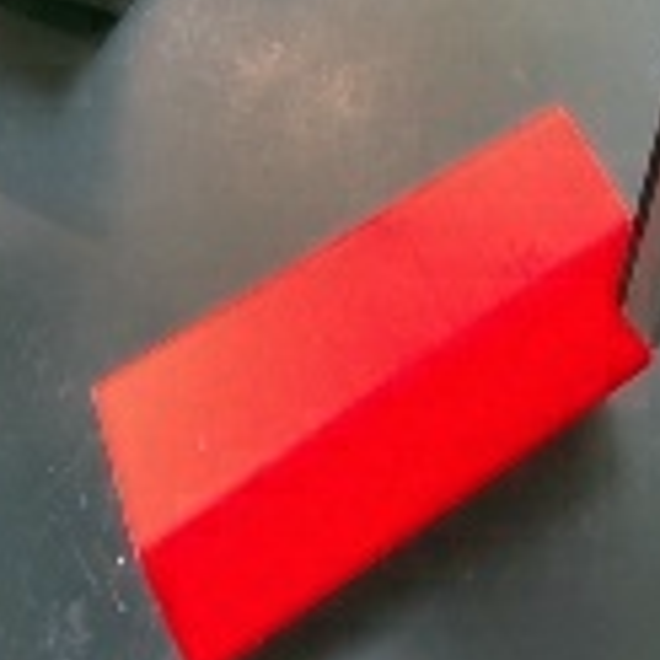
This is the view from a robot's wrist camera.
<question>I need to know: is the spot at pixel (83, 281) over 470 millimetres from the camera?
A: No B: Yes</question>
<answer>A: No</answer>
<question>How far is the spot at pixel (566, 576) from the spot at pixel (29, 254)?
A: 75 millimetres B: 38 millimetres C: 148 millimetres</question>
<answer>C: 148 millimetres</answer>
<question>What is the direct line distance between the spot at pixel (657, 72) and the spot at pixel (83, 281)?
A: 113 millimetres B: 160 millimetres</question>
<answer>B: 160 millimetres</answer>
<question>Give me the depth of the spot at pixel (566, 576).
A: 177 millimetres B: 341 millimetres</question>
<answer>A: 177 millimetres</answer>
